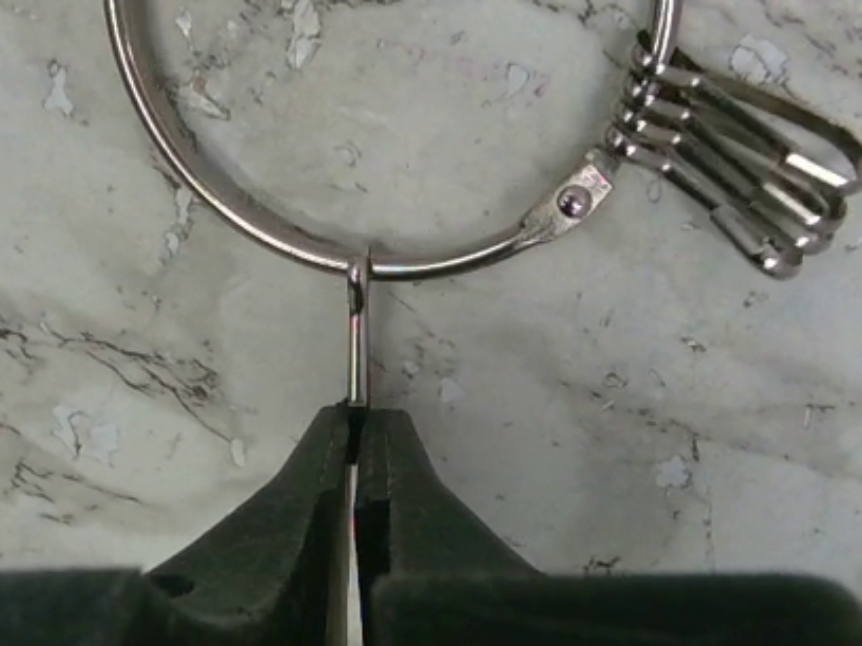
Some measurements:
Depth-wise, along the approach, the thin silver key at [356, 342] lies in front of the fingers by 1.0 cm.
